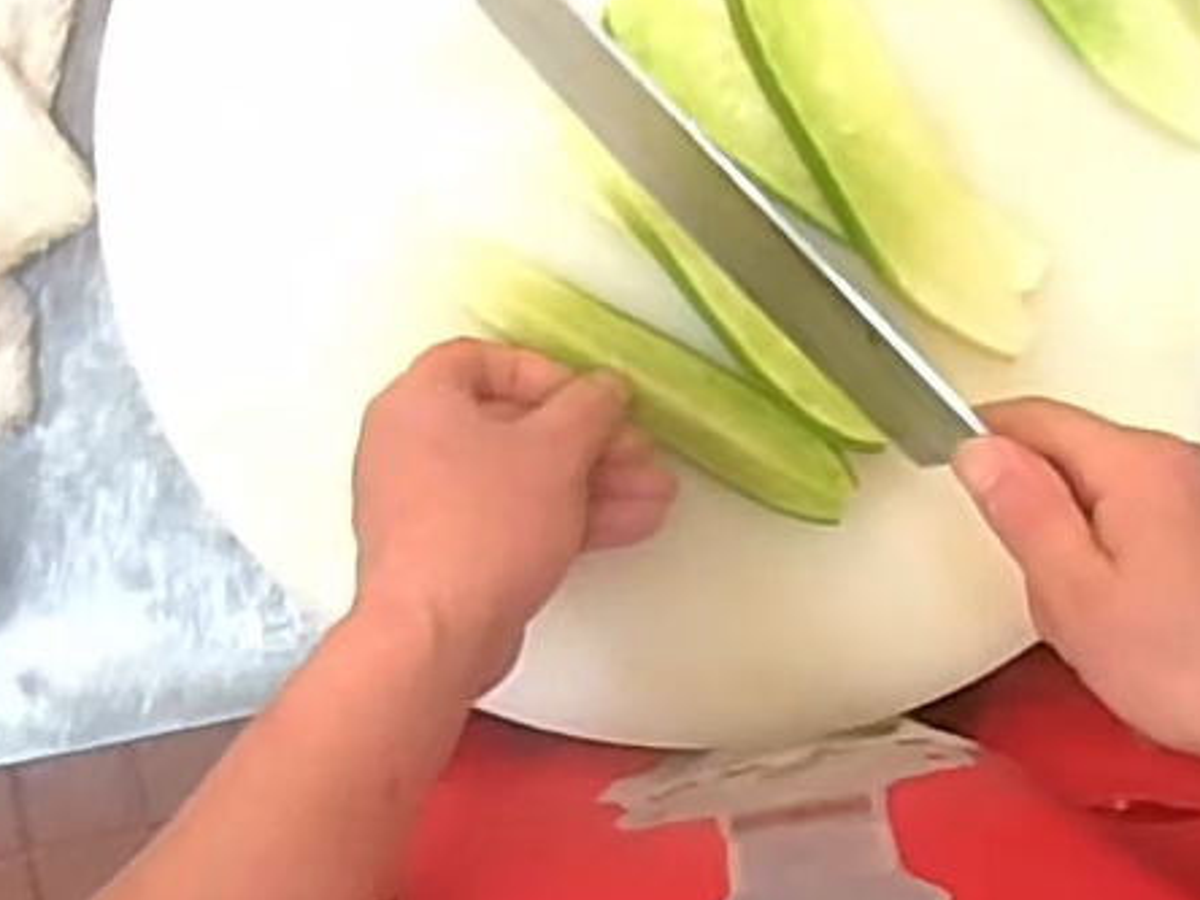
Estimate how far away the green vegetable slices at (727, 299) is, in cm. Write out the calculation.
Opposite edges: (575, 152), (872, 453)
Physical span ≈ 14.7 cm
Span in pixels = √((872 - 575)² + (453 - 152)²) = 423 px
Focal length ≈ 1570 px
Depth = focal length · physical span / span in pixels = 1570 · 14.7 / 423 = 54.6 cm
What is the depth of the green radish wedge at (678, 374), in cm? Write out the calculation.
Opposite edges: (471, 261), (847, 508)
Physical span ≈ 15.7 cm
Span in pixels = √((847 - 471)² + (508 - 261)²) = 450 px
Depth = focal length · physical span / span in pixels = 1570 · 15.7 / 450 = 54.8 cm
